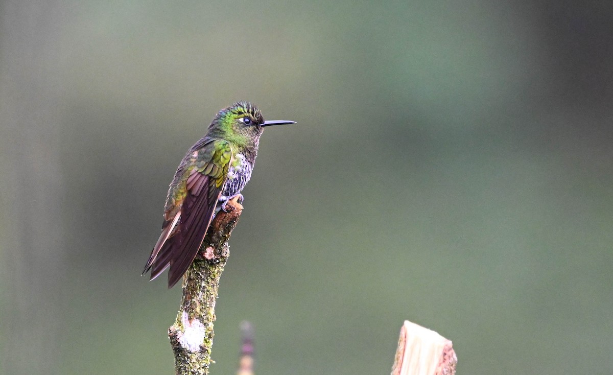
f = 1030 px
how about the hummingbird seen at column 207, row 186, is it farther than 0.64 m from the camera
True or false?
False

